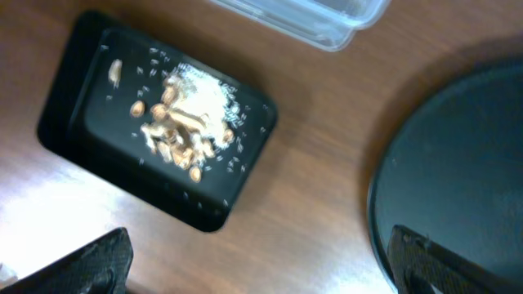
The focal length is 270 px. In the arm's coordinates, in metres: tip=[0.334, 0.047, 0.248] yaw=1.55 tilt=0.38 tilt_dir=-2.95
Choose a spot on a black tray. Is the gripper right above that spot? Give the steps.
Black tray: pixel (90, 133)
Spot straight below the gripper: (277, 155)
Offset right in the image: about -0.264 m
Offset up in the image: about 0.025 m
Image right, in the arm's axes = (cos(yaw), sin(yaw)) = (cos(1.55), sin(1.55)) = (0.021, 1.000)
Image up, in the arm's axes = (-sin(yaw), cos(yaw)) = (-1.000, 0.021)
Move = offset right * image right + offset up * image up = -0.264 * (0.021, 1.000) + 0.025 * (-1.000, 0.021) = (-0.031, -0.263) m
Goal = tip + move = (0.334, 0.047) + (-0.031, -0.263) = (0.303, -0.216) m
Length of the move = sqrt((-0.031)^2 + (-0.263)^2) = 0.265 m
Lined up (within 0.02 m)? 0.265 >= 0.02, so no
